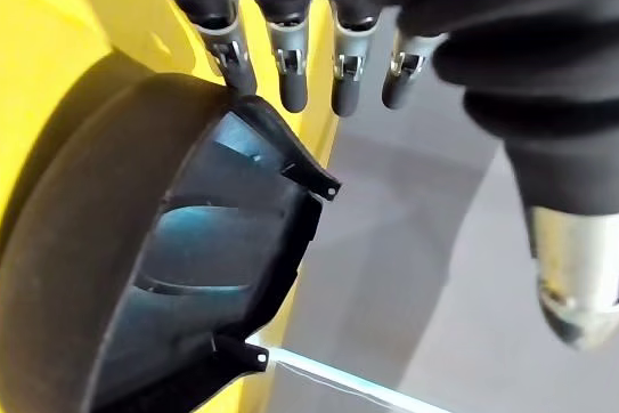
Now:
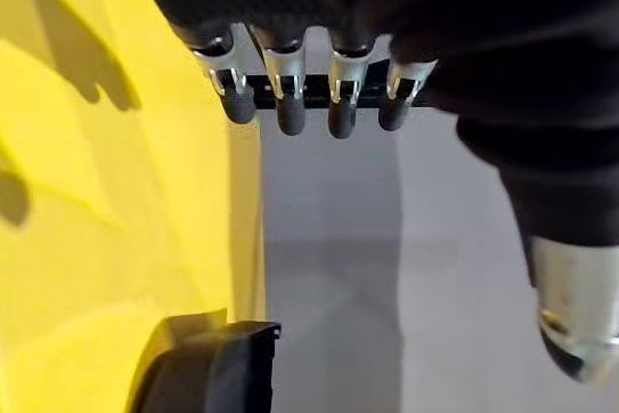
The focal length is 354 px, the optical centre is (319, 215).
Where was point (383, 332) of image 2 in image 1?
[430, 263]
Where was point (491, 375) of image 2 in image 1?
[534, 346]
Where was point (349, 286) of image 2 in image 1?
[409, 205]
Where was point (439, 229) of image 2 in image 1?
hidden
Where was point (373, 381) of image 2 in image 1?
[402, 307]
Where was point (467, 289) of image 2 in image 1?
hidden
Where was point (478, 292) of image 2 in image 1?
hidden
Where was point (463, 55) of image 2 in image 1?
on the gripper
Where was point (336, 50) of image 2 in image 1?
on the gripper
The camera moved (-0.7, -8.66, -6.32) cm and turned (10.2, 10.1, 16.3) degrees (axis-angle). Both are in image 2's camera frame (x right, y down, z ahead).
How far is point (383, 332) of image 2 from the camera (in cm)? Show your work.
Same point in image 1: (430, 263)
Lens distortion: small
With the camera's turn undone = (430, 263) rotated by (-10.2, -10.1, -16.3) degrees = (385, 301)
Disparity in y = 301 - 332 = -31 px
Pixels from centre = 301 - 215 = 86 px
Depth = (focal length · move down - pixels from centre · move ahead) / disparity = (354 · (-8.66) - 86 · (-6.32)) / (-31) = (-3065.64 - (-543.52)) / (-31) = -2522.12 / (-31) = 81.4 cm
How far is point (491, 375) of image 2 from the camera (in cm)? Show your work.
Same point in image 1: (534, 346)
Lens distortion: small
With the camera's turn undone = (534, 346) rotated by (-10.2, -10.1, -16.3) degrees = (502, 348)
Disparity in y = 348 - 375 = -27 px
Pixels from centre = 348 - 215 = 133 px
Depth = (focal length · move down - pixels from centre · move ahead) / disparity = (354 · (-8.66) - 133 · (-6.32)) / (-27) = (-3065.64 - (-840.56)) / (-27) = -2225.08 / (-27) = 82.4 cm
